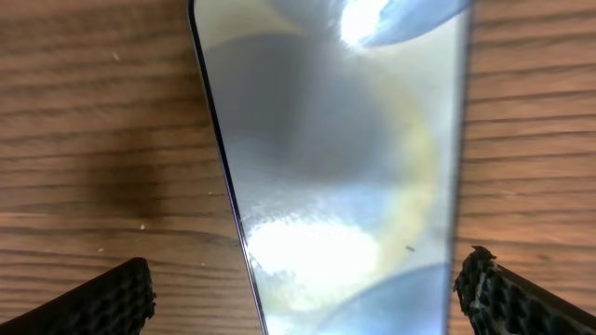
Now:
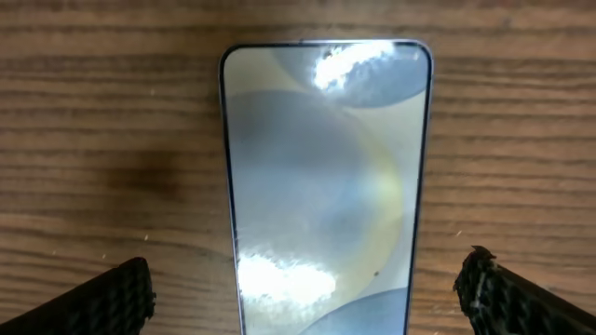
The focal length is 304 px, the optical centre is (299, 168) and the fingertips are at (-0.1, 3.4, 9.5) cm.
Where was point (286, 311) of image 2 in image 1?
[307, 296]
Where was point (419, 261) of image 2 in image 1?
[461, 229]
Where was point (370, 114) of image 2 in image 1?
[389, 52]
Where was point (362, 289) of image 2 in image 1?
[393, 267]
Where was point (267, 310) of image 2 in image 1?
[285, 296]
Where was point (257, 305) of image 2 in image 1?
[274, 292]
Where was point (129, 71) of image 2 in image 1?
[84, 32]
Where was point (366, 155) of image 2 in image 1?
[387, 108]
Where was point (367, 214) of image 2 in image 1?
[393, 180]
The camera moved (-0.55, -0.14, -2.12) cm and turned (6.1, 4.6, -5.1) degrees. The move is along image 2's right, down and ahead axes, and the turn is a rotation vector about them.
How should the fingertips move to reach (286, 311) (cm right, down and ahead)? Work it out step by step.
Same point in image 1: (307, 296)
Lens distortion: small
Without the rotation = (307, 296) rotated by (-6.1, -4.6, 5.1) degrees = (269, 336)
Parallax in y = 336 - 311 = 25 px
Pixels from centre = 336 - 168 = 168 px
Depth = (focal length * move down - pixels from centre * move ahead) / parallax = (304 * (-0.14) - 168 * (-2.12)) / 25 = (-42.56 - (-356.16)) / 25 = 313.6 / 25 = 12.5 cm
Right of the camera = (x - centre x) * depth / focal length = (286 - 299) * 12.5 / 304 = -0.5 cm
Down from the camera = (y - centre y) * depth / focal length = (311 - 168) * 12.5 / 304 = 5.9 cm
Offset = (right, down, depth) - fingertips = (-0.5, 5.9, 12.5) - (-0.1, 3.4, 9.5) = (-0.4, 2.5, 3.0) cm
Would closing now pinch that exact spot? no
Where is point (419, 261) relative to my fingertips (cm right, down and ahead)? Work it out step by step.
Same point in image 1: (461, 229)
Lens distortion: small, but there's too little parallax to triangulate reliably
Estimated depth ~ 13.8 cm
Right of the camera = (x - centre x) * depth / focal length = (419 - 299) * 13.8 / 304 = 5.4 cm
Down from the camera = (y - centre y) * depth / focal length = (261 - 168) * 13.8 / 304 = 4.2 cm
Offset = (right, down, depth) - fingertips = (5.4, 4.2, 13.8) - (-0.1, 3.4, 9.5) = (5.5, 0.8, 4.3) cm
Would closing now pinch that exact spot? no
